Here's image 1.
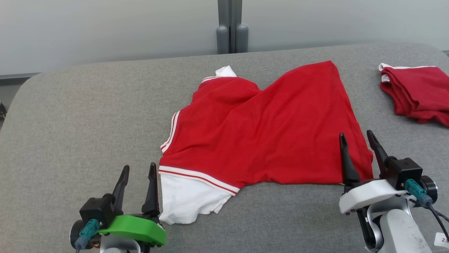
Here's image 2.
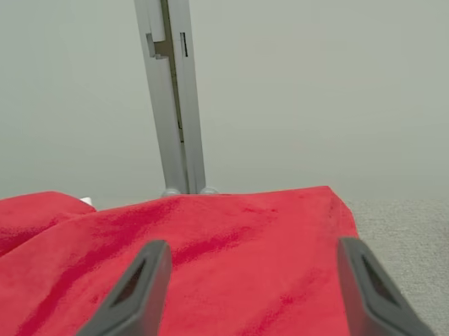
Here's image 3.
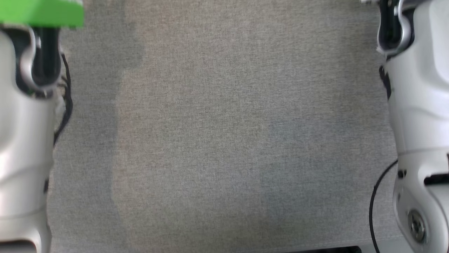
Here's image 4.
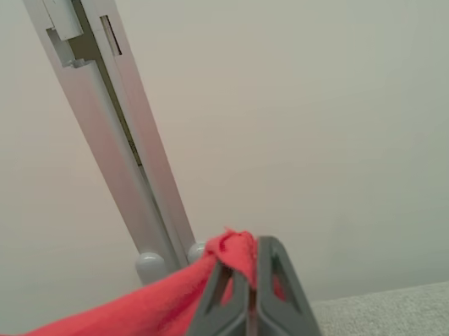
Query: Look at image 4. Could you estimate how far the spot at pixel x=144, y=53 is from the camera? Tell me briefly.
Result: 415mm.
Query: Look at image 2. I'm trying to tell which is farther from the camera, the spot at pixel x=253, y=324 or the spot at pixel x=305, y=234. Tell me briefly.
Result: The spot at pixel x=305, y=234, I'd say.
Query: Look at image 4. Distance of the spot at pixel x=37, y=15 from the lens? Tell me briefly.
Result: Looks like 409mm.
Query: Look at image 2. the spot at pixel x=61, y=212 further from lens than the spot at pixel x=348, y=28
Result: No.
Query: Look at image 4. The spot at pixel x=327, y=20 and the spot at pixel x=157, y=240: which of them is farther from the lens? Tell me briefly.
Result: That would be the spot at pixel x=157, y=240.
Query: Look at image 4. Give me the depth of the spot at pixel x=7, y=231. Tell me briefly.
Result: The spot at pixel x=7, y=231 sits about 515mm away.
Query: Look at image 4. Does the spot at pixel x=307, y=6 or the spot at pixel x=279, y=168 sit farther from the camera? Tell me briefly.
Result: That would be the spot at pixel x=279, y=168.
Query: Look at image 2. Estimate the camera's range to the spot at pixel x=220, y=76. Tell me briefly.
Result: Depth: 688mm.
